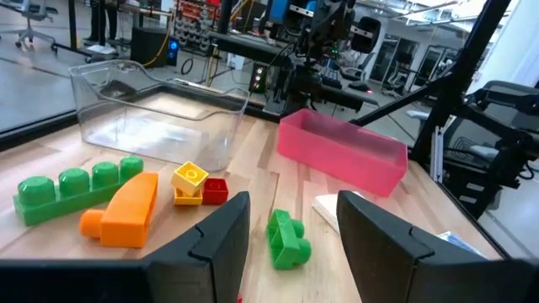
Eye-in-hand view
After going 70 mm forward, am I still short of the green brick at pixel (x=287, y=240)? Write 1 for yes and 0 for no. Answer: 1
